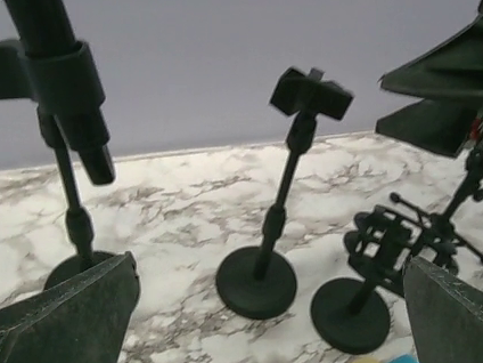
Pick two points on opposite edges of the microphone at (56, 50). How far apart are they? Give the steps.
Actual size: about 3.3 cm
Edge pixels: (32, 61), (81, 41)
Size in the image = sqrt((81 - 32)^2 + (61 - 41)^2) = 53 px
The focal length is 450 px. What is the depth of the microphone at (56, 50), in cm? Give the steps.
Distance from the camera = focal length * actual size / size in the image = 450 * 3.3 / 53 = 28.0 cm
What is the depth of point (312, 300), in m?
0.60
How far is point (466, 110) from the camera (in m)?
0.41
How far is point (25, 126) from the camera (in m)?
0.61
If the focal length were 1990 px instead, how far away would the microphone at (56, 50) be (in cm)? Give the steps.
Distance from the camera = focal length * actual size / size in the image = 1990 * 3.3 / 53 = 123.9 cm
